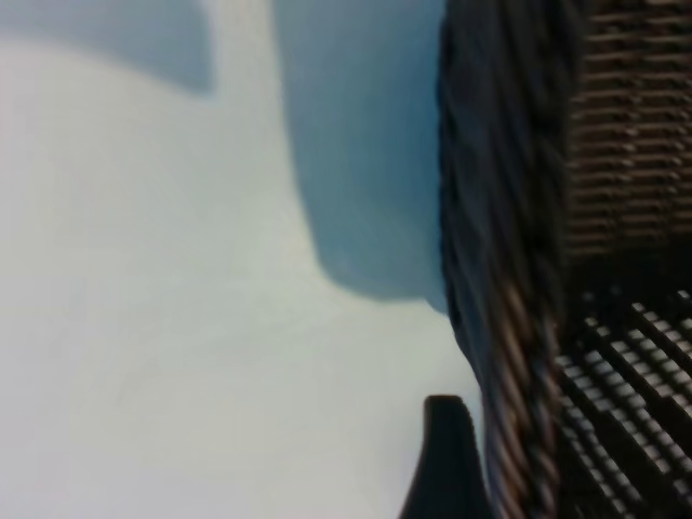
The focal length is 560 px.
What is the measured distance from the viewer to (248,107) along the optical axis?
0.499 ft

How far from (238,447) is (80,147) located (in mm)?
117

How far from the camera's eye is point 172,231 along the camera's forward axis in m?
0.161

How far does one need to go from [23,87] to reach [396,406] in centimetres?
16.1

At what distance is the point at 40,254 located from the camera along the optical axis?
0.153m

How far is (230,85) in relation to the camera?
148 millimetres

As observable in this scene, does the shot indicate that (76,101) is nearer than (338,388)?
Yes

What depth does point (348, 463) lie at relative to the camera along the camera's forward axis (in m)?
0.222

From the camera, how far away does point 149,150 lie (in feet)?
0.491

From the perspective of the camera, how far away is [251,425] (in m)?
0.199

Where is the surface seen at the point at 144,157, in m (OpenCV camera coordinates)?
(-0.056, -0.023, 0.150)

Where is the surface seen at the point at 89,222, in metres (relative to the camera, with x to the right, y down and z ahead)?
(-0.072, -0.006, 0.153)

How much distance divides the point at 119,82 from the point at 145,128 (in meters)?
0.013

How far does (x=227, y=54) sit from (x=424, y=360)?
12.8 centimetres

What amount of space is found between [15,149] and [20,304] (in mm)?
45

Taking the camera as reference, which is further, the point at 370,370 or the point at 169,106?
the point at 370,370

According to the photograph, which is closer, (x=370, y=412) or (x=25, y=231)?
(x=25, y=231)

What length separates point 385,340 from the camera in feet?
0.657

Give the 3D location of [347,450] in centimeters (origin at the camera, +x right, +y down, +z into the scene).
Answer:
(-0.2, 8.0, 21.9)

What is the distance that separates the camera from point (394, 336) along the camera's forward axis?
20.1cm
